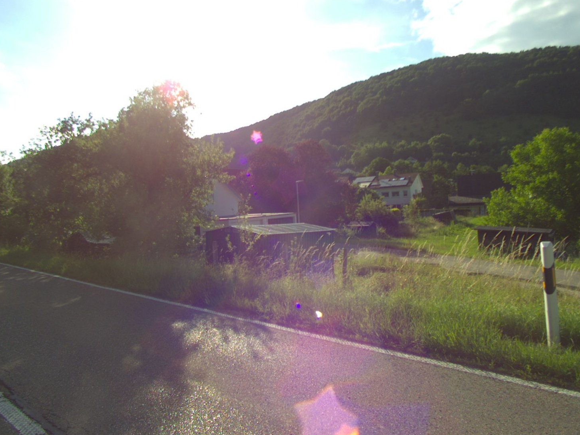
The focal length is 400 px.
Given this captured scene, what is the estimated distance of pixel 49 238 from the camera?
16.2 m

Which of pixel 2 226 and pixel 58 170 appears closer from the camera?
pixel 58 170

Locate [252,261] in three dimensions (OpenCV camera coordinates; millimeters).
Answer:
(-897, 1011, 9480)

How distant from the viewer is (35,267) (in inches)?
422

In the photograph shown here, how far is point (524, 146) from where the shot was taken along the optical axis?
3251 cm

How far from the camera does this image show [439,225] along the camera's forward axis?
53.1 m

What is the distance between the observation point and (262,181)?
137 feet

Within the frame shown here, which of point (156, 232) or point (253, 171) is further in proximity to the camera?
point (253, 171)

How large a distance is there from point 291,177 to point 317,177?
268 centimetres

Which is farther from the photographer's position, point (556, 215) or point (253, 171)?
point (253, 171)

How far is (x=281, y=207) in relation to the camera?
4025 cm

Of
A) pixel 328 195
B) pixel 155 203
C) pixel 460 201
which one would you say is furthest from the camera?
pixel 460 201

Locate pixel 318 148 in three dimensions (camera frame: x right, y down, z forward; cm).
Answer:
(291, -695, 4149)

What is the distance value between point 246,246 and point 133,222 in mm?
3703

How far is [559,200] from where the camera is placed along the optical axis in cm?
2757

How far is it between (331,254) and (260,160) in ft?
99.3

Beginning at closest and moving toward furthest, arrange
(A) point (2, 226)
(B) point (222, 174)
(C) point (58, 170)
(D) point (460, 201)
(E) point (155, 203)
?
1. (E) point (155, 203)
2. (B) point (222, 174)
3. (C) point (58, 170)
4. (A) point (2, 226)
5. (D) point (460, 201)

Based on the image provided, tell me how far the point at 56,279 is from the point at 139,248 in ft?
10.5

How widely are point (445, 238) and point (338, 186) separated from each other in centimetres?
1156

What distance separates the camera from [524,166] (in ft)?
106

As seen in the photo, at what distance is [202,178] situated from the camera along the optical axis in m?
11.2

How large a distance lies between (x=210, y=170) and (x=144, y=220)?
248cm

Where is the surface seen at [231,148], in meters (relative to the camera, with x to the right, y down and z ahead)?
(-1.90, -2.14, 12.62)
